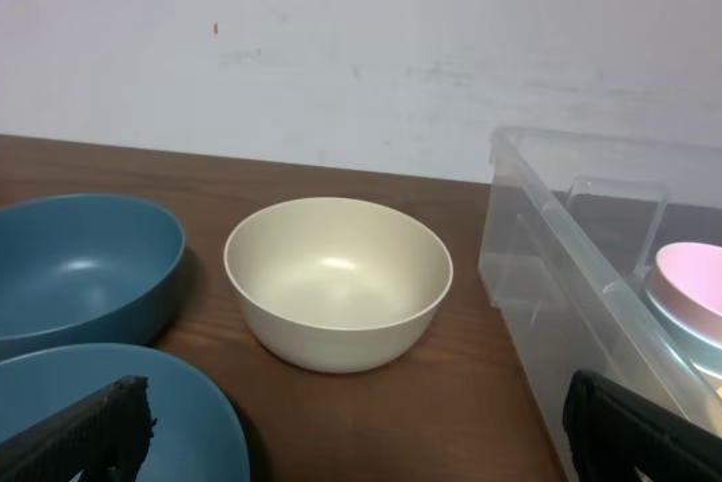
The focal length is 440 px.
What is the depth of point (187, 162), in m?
0.597
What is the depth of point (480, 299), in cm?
39.3
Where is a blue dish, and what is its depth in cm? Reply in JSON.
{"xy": [47, 275], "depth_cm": 35.7}
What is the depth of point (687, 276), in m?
0.243
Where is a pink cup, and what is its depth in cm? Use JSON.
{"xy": [710, 283], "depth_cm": 24.4}
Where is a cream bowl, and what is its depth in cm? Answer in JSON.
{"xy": [338, 267], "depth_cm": 39.9}
